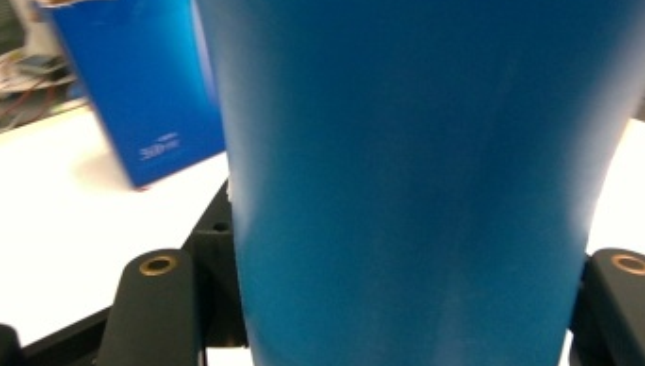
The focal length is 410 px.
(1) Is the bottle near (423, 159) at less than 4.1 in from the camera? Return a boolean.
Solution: True
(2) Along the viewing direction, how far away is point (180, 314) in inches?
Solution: 2.5 in
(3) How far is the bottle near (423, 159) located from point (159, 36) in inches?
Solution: 13.6 in
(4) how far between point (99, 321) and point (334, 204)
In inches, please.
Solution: 2.0 in
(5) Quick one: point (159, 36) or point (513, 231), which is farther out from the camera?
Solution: Point (159, 36)
